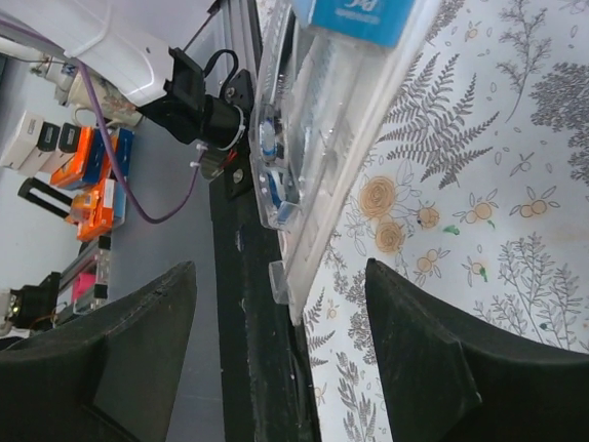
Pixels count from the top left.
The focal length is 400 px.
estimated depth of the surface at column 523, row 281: 27 cm.
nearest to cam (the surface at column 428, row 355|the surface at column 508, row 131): The surface at column 428, row 355.
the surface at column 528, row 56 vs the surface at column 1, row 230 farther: The surface at column 1, row 230.
